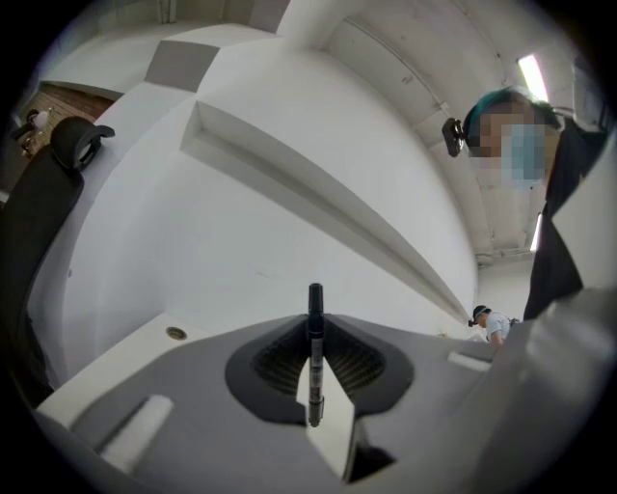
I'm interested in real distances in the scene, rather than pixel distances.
- I'd like to know the distance between the point at 356,208 and the point at 409,278.
- Approx. 73.1 centimeters
- Any slim black marker in view? True or false?
- True
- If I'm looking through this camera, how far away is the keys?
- Not in view
